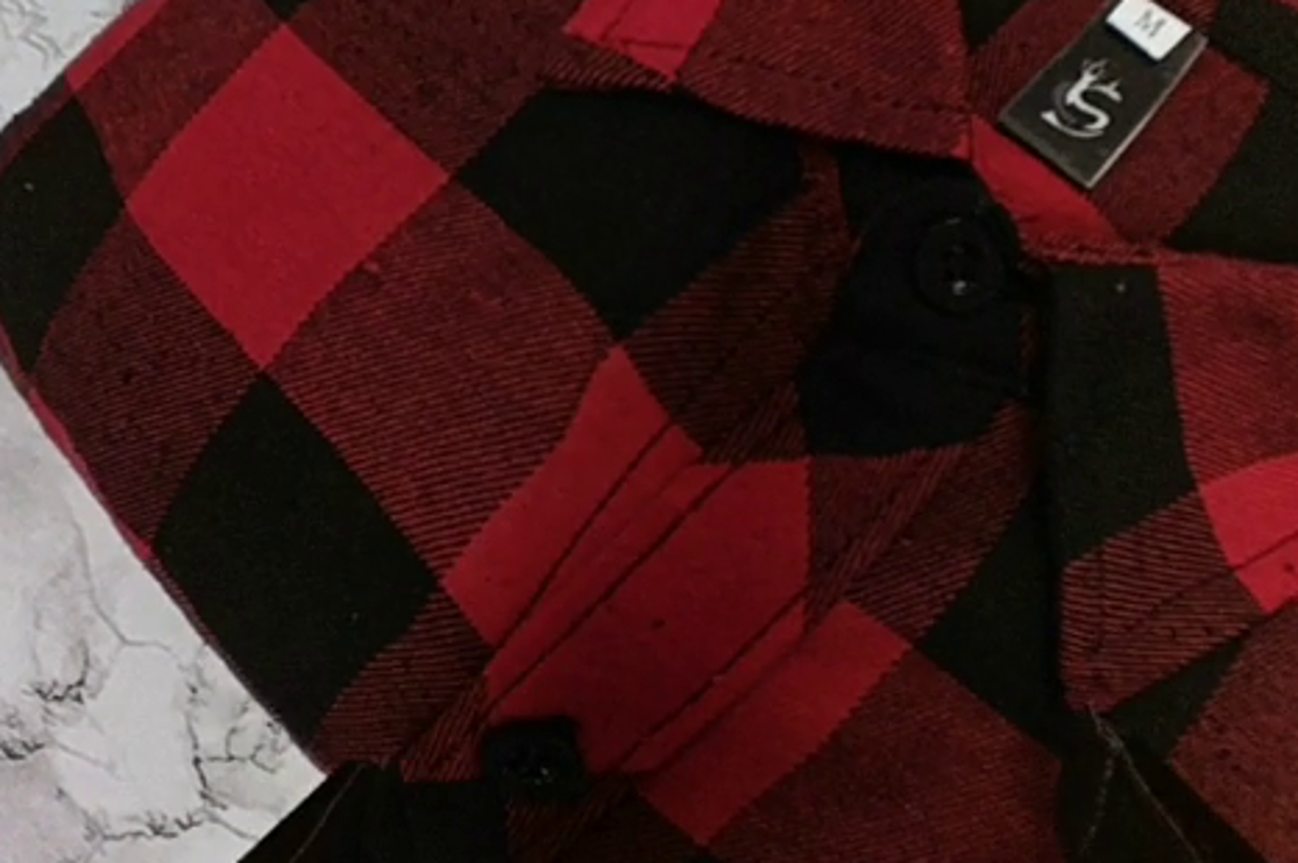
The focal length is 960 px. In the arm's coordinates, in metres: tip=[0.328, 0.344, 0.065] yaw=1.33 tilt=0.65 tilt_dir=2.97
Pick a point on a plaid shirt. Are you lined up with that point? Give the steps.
Plaid shirt: pixel (669, 226)
Where the gripper would land, going straight down: (720, 780)
Gap right in the image ≈ -0.006 m
Gap up in the image ≈ 0.070 m
Image right, in the arm's axes = (cos(yaw), sin(yaw)) = (cos(1.33), sin(1.33)) = (0.238, 0.971)
Image up, in the arm's axes = (-sin(yaw), cos(yaw)) = (-0.971, 0.238)
Move = gap right * image right + gap up * image up = -0.006 * (0.238, 0.971) + 0.070 * (-0.971, 0.238) = (-0.069, 0.011) m
Target = tip + move = (0.328, 0.344) + (-0.069, 0.011) = (0.259, 0.355) m
Distance to move = sqrt((-0.069)^2 + 0.011^2) = 0.070 m
Lined up (within 0.02 m)? 0.070 >= 0.02, so no
